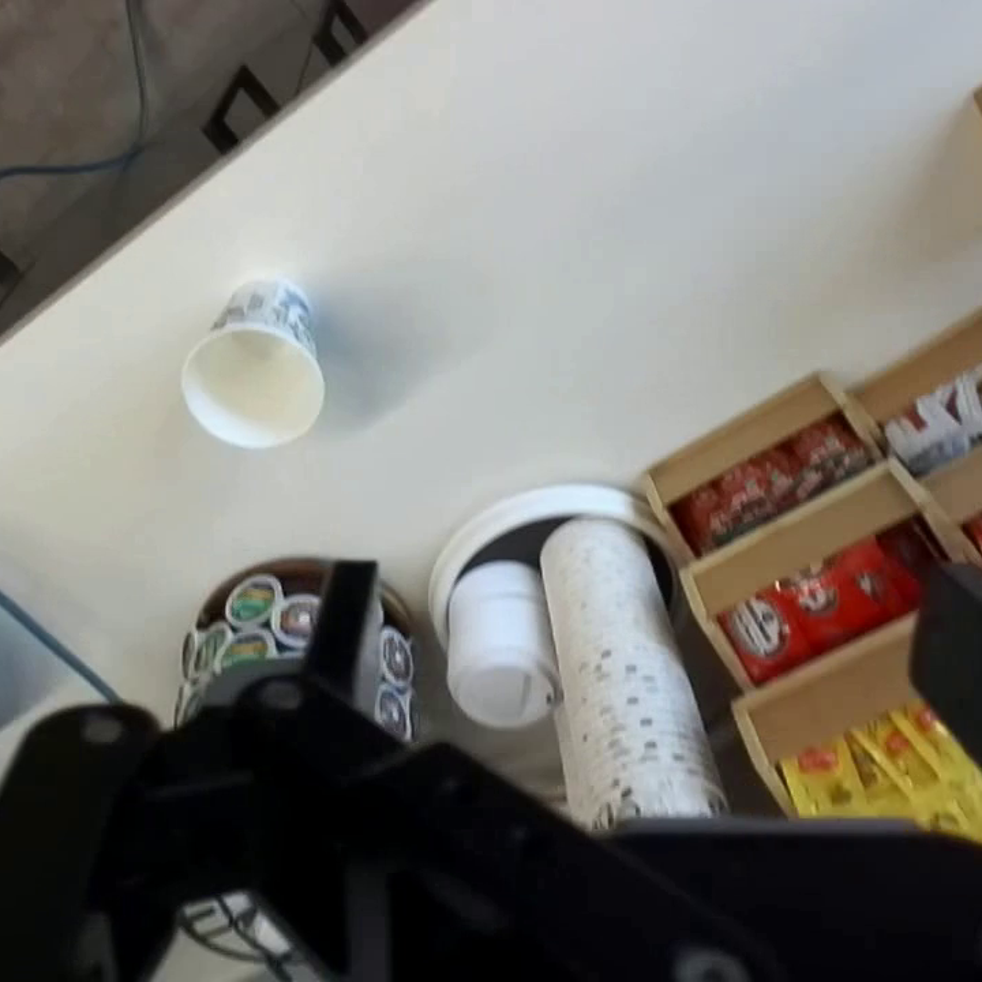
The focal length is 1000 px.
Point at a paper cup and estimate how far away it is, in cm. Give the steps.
Location: (253, 373)
Endpoints: (236, 291), (264, 447)
Size in pixels = √((264 − 236)² + (447 − 291)²) = 158 px
True size ≈ 10.7 cm
Depth = focal length × true size / size in pixels = 1000 × 10.7 / 158 = 67.7 cm
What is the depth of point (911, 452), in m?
0.713
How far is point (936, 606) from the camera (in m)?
0.154
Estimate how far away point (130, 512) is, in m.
0.810
